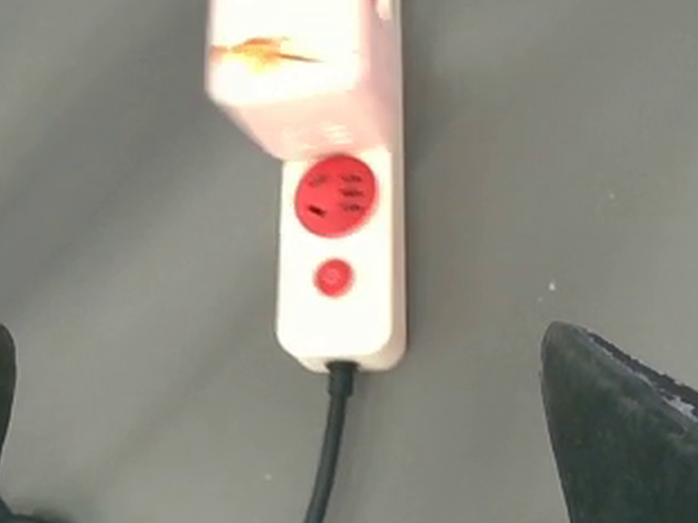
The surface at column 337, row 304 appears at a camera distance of 34.6 cm.
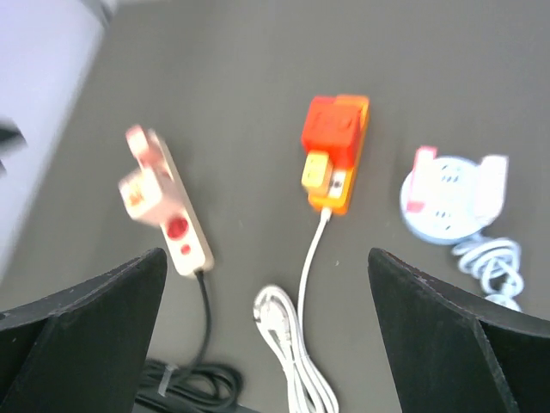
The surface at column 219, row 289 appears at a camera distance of 46.7 cm.
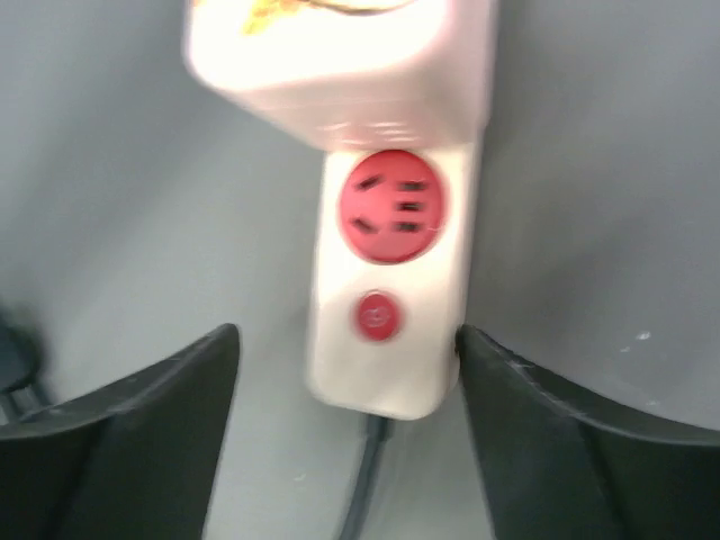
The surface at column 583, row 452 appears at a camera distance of 6.8 cm.
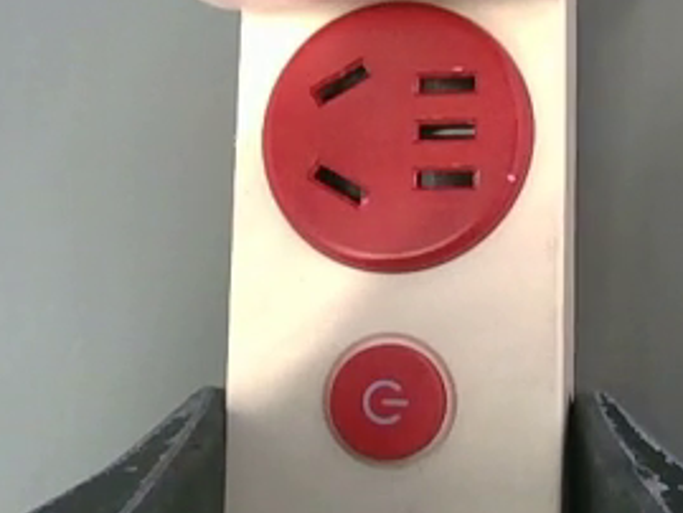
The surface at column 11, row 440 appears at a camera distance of 17.4 cm.
